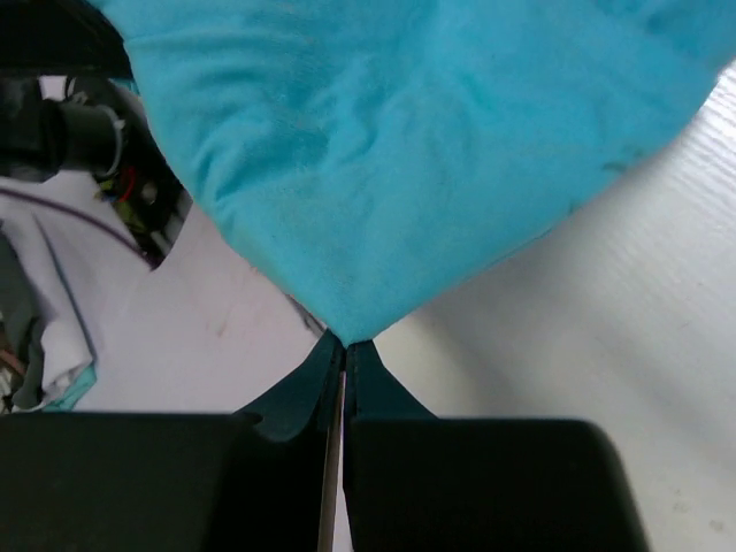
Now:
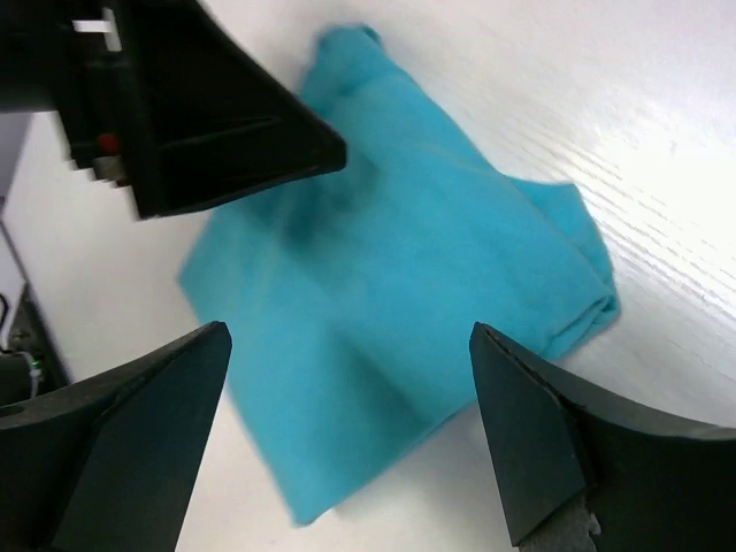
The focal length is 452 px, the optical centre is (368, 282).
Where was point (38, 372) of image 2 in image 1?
[122, 123]
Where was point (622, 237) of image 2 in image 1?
out of view
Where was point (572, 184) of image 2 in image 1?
out of view
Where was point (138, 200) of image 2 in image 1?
moved
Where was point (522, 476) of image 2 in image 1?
on the gripper
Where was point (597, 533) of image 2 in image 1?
on the gripper
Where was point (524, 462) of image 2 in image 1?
on the gripper
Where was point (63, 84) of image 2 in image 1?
out of view
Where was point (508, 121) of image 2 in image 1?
out of view
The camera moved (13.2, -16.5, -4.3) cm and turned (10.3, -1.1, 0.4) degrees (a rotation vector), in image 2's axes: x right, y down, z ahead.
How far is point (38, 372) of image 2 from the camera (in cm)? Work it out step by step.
In image 1: (122, 123)
Lens distortion: small
Without the rotation = (122, 123) rotated by (-10.3, 1.1, -0.4) degrees = (143, 212)
Shift in y = 212 - 372 = -160 px
Pixels from centre = 212 - 282 = -70 px
Depth = (focal length × move down - pixels from centre × move ahead) / shift = (452 × (-16.5) - (-70) × (-4.3)) / (-160) = (-7458 - 301) / (-160) = -7759 / (-160) = 48.5 cm
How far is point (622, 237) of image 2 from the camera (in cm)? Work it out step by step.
In image 1: out of view, so can't triangulate
Depth by eye ≈ 19.0 cm
